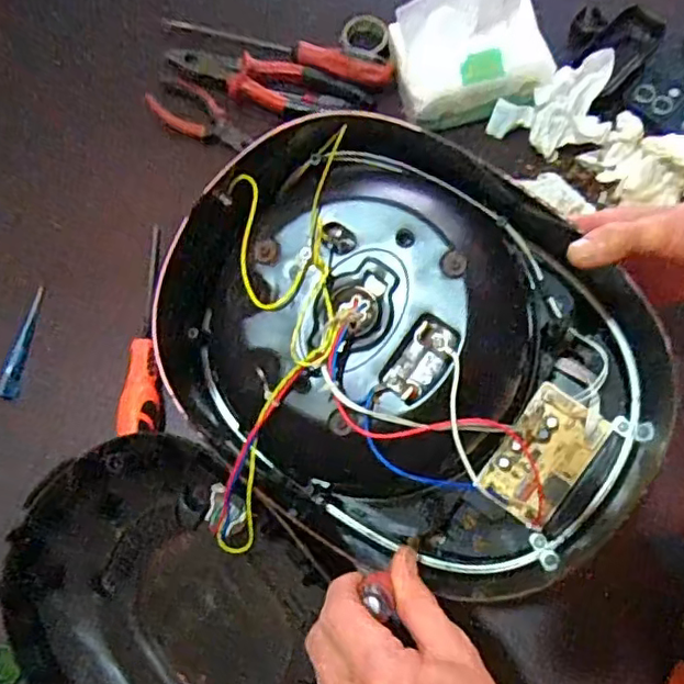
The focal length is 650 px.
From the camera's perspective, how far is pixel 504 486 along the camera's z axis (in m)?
0.472

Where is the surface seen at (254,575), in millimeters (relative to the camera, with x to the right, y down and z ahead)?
(-68, 182, 495)

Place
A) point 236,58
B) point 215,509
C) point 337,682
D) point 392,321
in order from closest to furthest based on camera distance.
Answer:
1. point 337,682
2. point 392,321
3. point 215,509
4. point 236,58

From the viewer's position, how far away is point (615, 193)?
2.030 ft

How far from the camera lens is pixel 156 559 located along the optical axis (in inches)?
20.56

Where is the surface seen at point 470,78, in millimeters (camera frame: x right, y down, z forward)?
(120, -241, 618)

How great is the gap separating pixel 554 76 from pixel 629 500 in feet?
1.320

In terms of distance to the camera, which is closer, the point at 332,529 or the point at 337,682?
the point at 337,682

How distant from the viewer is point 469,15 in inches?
24.26

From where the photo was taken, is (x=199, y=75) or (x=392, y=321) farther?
(x=199, y=75)

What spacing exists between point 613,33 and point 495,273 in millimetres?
346

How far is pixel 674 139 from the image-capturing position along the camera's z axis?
23.97 inches

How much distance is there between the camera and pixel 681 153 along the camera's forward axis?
0.604m

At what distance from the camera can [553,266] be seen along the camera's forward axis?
503 millimetres

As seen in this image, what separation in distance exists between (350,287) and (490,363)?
0.458 feet

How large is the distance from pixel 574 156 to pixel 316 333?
379 millimetres

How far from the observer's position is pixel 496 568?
48.0 centimetres

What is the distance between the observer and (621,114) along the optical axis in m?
0.639

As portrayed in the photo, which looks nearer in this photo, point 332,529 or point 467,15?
point 332,529

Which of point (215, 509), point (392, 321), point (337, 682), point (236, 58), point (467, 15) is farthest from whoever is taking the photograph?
point (236, 58)

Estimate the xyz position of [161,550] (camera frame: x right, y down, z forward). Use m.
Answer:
(-0.144, 0.169, 0.520)

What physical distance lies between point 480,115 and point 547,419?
33.4 cm

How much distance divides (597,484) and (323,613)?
26.2 cm
